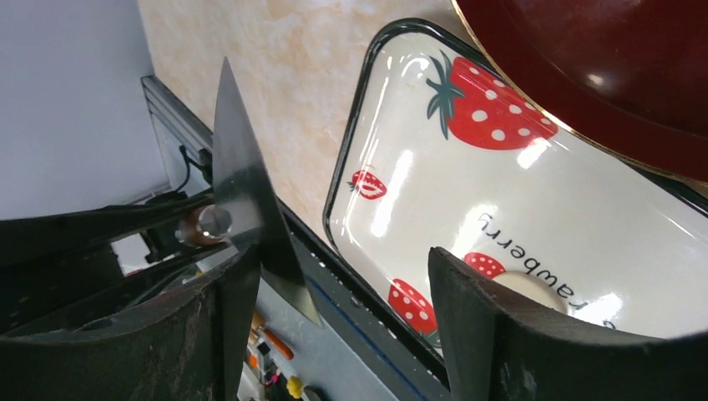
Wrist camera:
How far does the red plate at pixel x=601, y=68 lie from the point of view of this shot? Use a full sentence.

Seen from the camera, the red plate at pixel x=601, y=68 lies at a depth of 16.9 cm.

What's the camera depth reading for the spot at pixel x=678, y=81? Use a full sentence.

The spot at pixel x=678, y=81 is at a depth of 15.3 cm.

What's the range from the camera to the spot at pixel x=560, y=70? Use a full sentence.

Along the camera's viewing axis, the spot at pixel x=560, y=70 is 18.0 cm out.

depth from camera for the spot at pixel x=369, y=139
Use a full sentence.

The photo places the spot at pixel x=369, y=139 at a depth of 30.3 cm.

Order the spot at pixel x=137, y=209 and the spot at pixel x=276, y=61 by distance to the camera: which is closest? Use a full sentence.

The spot at pixel x=137, y=209 and the spot at pixel x=276, y=61 differ in depth, and the closer of them is the spot at pixel x=137, y=209.

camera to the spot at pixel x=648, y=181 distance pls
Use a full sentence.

The spot at pixel x=648, y=181 sits 17.5 cm from the camera.

